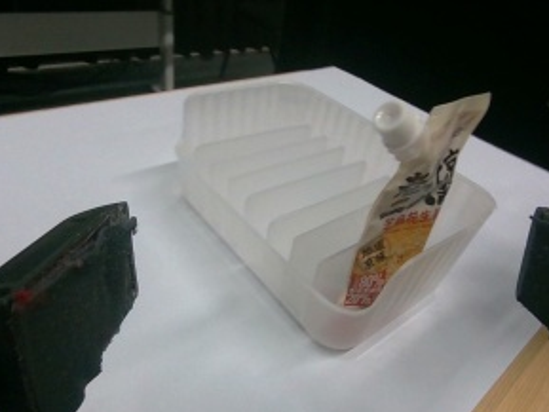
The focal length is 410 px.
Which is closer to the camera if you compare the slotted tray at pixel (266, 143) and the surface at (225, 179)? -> The surface at (225, 179)
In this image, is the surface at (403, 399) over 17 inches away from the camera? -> No
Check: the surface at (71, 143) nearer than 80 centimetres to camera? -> Yes
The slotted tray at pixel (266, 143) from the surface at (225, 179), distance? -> 7.0 centimetres
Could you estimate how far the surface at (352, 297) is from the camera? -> 25.4 centimetres
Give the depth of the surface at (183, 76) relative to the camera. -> 225.8 centimetres
